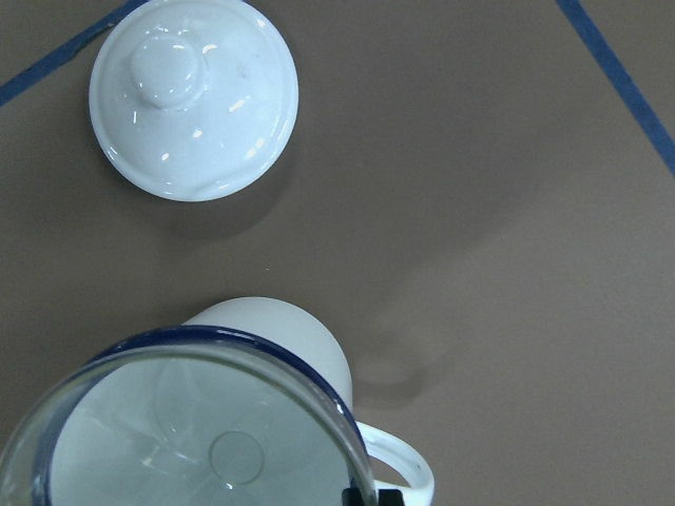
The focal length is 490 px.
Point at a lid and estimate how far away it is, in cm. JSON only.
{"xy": [193, 90], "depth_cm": 21.7}
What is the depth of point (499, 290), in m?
0.25
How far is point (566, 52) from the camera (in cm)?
25.1
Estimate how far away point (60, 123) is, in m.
0.26
